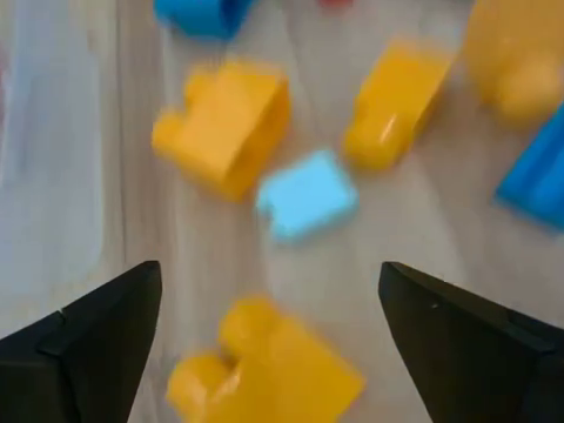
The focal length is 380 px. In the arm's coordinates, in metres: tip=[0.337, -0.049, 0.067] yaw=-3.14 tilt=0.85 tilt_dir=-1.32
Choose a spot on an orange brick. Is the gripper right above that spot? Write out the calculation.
Orange brick: pixel (261, 369)
Where the gripper would land: (301, 320)
Error right in the picture ≈ -0.017 m
Error up in the picture ≈ -0.019 m
Picture right, in the arm's axes = (cos(yaw), sin(yaw)) = (cos(-3.14), sin(-3.14)) = (-1.000, -0.002)
Picture up, in the arm's axes = (-sin(yaw), cos(yaw)) = (0.002, -1.000)
Move = error right · picture right + error up · picture up = -0.017 · (-1.000, -0.002) + (-0.019) · (0.002, -1.000) = (0.017, 0.019) m
New position = tip + move = (0.337, -0.049) + (0.017, 0.019) = (0.354, -0.030) m
Distance to move = √(0.017² + 0.019²) = 0.025 m
Lined up (within 0.02 m)? 0.025 ≥ 0.02, so no
